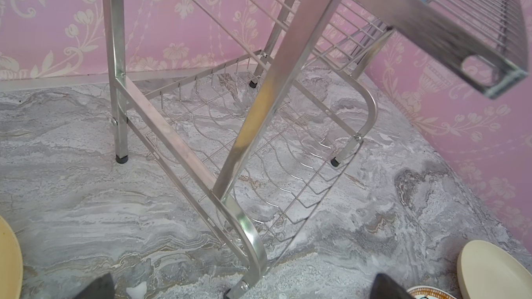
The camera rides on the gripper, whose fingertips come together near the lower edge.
Distance of the dish rack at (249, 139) from the gripper fingertips?
about 9.2 cm

